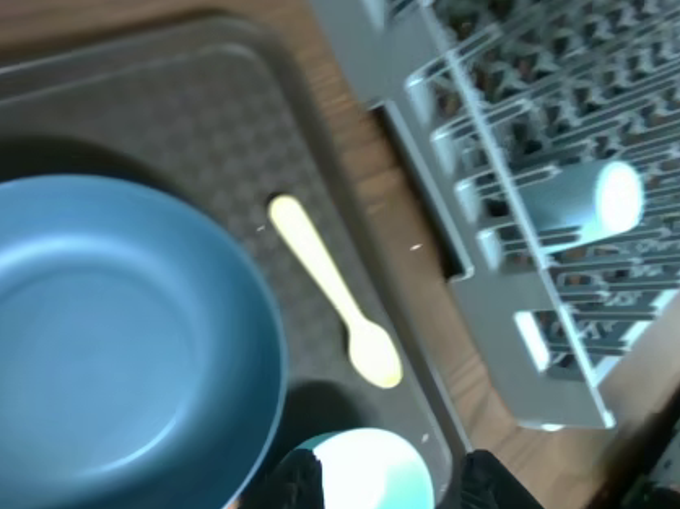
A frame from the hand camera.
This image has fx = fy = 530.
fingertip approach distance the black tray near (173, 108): 281 millimetres
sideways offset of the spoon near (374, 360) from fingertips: left: 9 millimetres
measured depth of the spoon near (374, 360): 399 millimetres
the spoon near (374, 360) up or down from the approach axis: down
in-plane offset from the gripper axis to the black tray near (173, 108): left: 137 millimetres, up: 29 millimetres
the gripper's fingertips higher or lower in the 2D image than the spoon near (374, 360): lower
